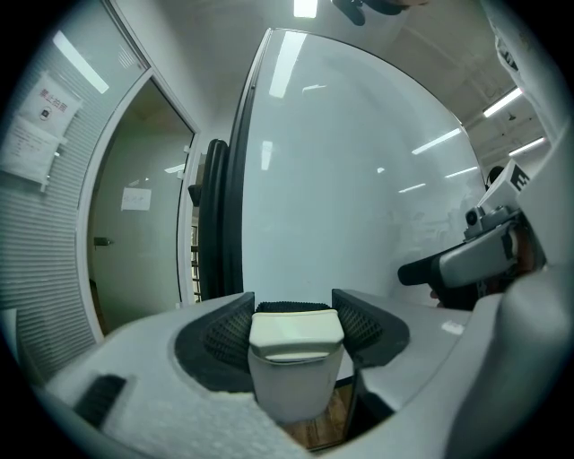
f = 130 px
Estimate the camera's range to the point at (191, 265). -> 124.2cm
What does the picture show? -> A fisheye view from a gripper holding a small pale object in front of a large whiteboard, with a glass door on the left and another gripper-like device on the right.
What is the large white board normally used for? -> Writing and drawing with markers
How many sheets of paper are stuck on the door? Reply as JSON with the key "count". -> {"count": 1}
From this vantage point, how far off is the point at (230, 272)? -> 11.5cm
Estimate the distance between the camera and the point at (295, 342). -> 5.4cm
